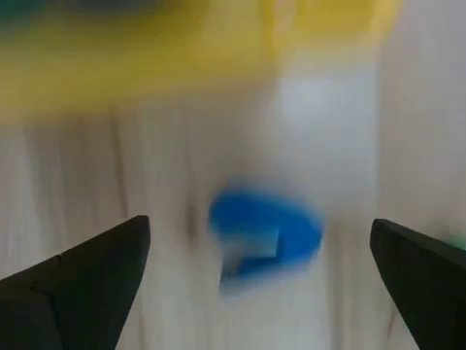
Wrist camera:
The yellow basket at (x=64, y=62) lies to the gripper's left.
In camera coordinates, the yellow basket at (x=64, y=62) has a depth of one hundred ten millimetres.
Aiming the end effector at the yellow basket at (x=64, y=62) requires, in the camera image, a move up.
